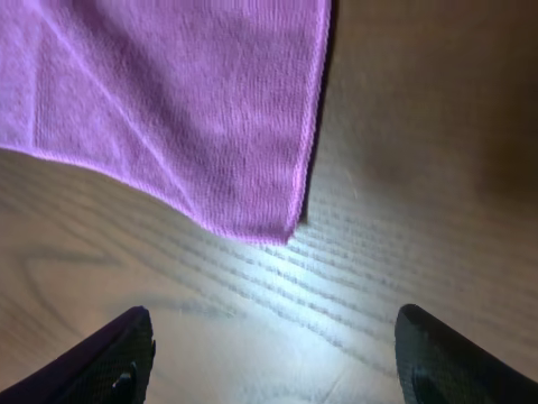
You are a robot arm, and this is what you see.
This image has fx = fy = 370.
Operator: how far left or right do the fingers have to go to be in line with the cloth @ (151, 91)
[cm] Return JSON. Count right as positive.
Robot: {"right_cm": -5.4}
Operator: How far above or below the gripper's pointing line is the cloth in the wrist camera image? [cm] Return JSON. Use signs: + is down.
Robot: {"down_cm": -4.8}
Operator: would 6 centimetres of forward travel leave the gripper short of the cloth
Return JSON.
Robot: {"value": true}
